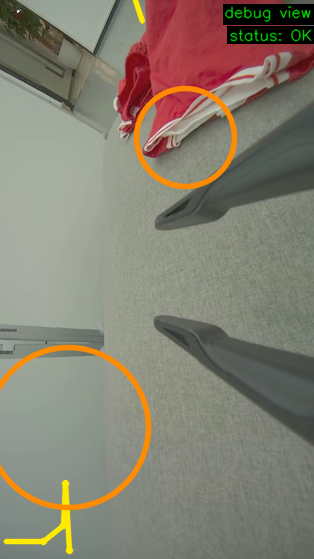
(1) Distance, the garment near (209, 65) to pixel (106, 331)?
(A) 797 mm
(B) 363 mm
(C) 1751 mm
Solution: B
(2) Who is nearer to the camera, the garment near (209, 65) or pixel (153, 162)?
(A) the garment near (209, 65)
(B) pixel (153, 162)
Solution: A
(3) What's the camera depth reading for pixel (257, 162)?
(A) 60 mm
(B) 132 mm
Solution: A
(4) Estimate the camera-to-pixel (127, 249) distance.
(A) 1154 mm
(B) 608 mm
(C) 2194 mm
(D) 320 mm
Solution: D
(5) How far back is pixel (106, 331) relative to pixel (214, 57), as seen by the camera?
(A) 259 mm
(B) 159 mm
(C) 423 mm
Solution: B
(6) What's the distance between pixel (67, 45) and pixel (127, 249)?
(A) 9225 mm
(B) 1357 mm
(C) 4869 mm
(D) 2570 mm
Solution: C
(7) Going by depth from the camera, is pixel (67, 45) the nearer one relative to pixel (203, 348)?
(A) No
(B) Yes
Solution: A
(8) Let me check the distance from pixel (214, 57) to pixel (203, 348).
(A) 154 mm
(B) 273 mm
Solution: B
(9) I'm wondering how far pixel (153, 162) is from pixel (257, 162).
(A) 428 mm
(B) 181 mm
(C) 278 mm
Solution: C
